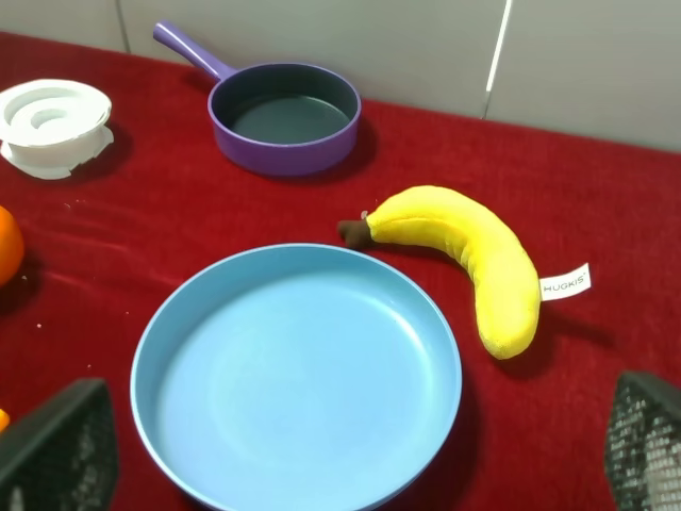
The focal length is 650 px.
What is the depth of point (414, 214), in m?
0.509
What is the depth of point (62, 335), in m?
0.458
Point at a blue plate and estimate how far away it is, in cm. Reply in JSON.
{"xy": [299, 374], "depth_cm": 44.4}
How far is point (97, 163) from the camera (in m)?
0.590
